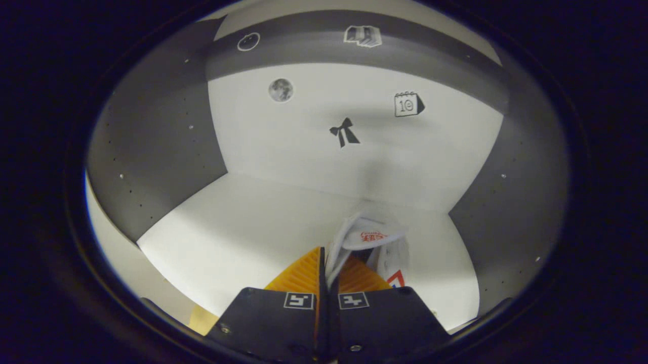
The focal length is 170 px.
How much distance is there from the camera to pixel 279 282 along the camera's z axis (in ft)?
0.285

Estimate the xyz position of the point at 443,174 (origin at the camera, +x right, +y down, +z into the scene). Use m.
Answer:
(0.181, -0.021, 0.200)

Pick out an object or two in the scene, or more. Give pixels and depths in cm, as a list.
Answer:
- white back wall (314, 151): 23.5 cm
- white shelf (243, 237): 18.7 cm

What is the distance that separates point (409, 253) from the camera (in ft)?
0.603

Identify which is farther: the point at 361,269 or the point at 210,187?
the point at 210,187

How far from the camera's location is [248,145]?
254 millimetres

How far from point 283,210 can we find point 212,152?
0.652 feet

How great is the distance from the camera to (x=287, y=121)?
20.8 centimetres

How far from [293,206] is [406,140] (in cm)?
20.0

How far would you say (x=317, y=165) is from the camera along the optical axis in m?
0.251

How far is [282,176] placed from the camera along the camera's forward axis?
0.288 metres

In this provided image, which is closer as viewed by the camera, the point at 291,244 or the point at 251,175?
the point at 291,244

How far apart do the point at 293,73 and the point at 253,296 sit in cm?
24.5

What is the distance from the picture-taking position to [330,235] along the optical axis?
0.683ft

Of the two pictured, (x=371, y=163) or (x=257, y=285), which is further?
(x=371, y=163)

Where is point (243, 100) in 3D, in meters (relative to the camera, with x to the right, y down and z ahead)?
(-0.125, -0.149, 0.192)

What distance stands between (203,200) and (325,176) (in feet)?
0.747

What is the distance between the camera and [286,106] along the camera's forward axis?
19.2 centimetres
